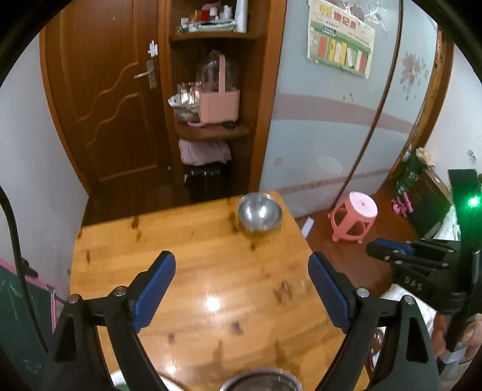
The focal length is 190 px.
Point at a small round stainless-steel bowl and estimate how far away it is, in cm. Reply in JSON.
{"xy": [260, 213], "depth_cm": 47.2}
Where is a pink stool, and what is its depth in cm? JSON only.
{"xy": [358, 205], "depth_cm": 107.4}
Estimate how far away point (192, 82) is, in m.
0.95
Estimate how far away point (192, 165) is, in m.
1.04
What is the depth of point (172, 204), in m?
1.38
